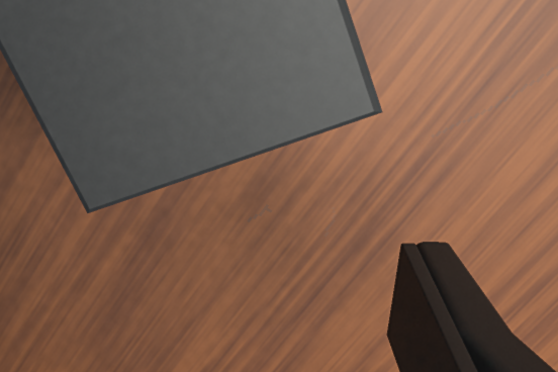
1. How far forward must the end effector still travel before its fingertips come level with the spot at pixel (158, 282) (inches)?
1.5 inches.
2. Along the tool's pointing axis, how far past the tip is the spot at pixel (543, 352) (inches)?
1.4 inches.
3. Say whether the cube at (164, 25) is less than 1.2 inches from the pincer tips. Yes or no?
No.
4. does the tool need to go right to center on the spot at pixel (543, 352)
Yes or no?
Yes.
5. In the gripper's frame of reference, is the spot at pixel (543, 352) up or down from the jaws' axis, and how much (inches)?
Down: 1.7 inches.
6. Q: lateral offset of the spot at pixel (158, 282) from the end effector's fingertips. Measure in inches.
Left: 0.3 inches.
